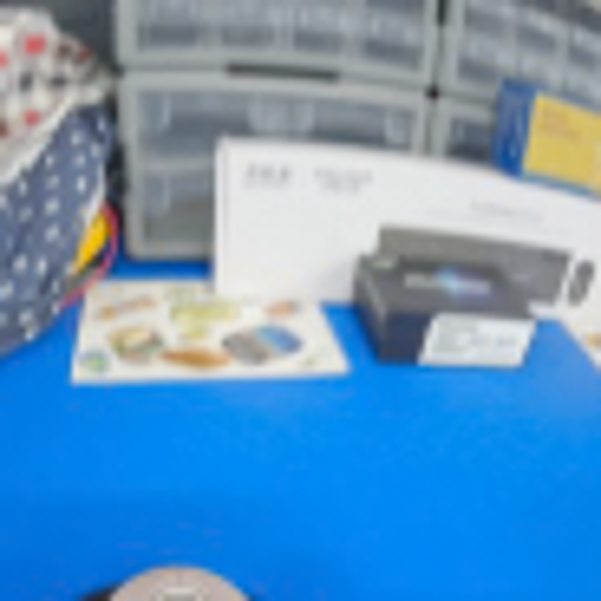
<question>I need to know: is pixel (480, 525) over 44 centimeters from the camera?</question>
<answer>no</answer>
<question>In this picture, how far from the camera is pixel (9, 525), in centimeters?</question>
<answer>I'd estimate 28 centimeters.</answer>
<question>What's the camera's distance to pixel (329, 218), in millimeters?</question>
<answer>It's roughly 499 millimeters from the lens.</answer>
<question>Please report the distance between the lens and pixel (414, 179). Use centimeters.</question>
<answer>Approximately 49 centimeters.</answer>
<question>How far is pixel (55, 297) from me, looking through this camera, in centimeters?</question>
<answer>Looks like 43 centimeters.</answer>
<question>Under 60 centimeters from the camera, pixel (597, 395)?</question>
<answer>yes</answer>
